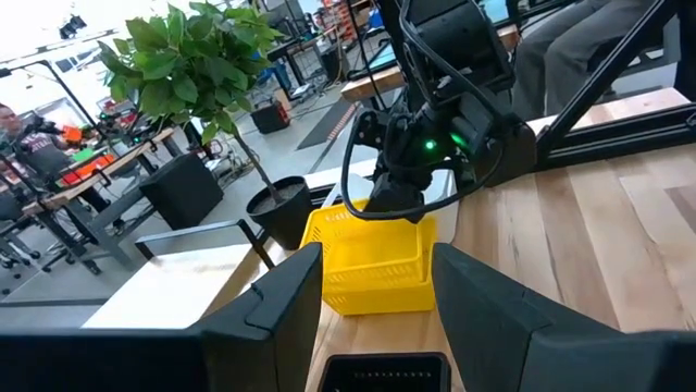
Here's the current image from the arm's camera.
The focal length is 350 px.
Operator: What planar move lines the claw up with the black basket at column 409, row 371, no forward motion?
Robot: Right 1.6 inches / down 7.4 inches.
Operator: How far in the gripper's pointing direction does the black basket at column 409, row 371 lie beyond the fingertips?
Robot: 5.4 inches.
Operator: Determine whether the yellow basket at column 373, row 249 is within 6.2 inches of the end-effector fingertips. (Y/N)
Robot: N.
